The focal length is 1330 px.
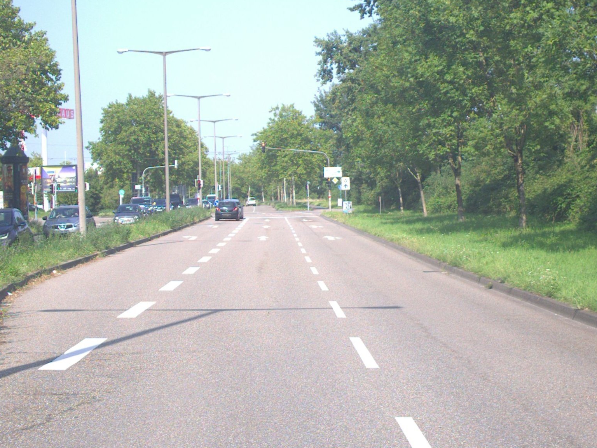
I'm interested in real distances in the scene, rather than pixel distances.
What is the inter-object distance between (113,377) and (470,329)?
20.1 ft

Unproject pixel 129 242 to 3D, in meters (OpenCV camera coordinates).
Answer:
(-5.57, 0.60, 43.89)

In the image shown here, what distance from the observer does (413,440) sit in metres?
8.71

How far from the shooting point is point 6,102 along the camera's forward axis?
67.7m

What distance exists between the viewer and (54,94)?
69.3 m

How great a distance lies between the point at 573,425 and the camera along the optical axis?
30.3 feet

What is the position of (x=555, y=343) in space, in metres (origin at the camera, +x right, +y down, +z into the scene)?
(2.90, 1.34, 14.97)

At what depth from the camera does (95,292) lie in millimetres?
23605

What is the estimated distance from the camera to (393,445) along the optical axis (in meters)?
8.47

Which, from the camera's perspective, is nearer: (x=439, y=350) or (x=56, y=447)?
(x=56, y=447)

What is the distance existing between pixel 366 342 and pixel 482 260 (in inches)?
591

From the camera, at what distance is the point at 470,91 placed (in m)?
42.6

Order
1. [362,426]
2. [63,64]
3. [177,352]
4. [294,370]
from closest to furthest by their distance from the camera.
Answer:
[362,426], [294,370], [177,352], [63,64]

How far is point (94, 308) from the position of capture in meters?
20.0

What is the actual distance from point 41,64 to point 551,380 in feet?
194

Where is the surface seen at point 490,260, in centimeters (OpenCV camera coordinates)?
(421, 79, 2916)

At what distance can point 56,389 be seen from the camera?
1117 centimetres

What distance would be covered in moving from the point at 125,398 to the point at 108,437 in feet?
5.89

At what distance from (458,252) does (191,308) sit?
46.8ft

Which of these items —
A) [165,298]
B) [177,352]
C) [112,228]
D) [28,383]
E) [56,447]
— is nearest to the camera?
[56,447]

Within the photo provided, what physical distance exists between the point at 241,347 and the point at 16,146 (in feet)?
199

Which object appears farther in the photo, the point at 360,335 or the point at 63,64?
the point at 63,64

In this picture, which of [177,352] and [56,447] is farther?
[177,352]
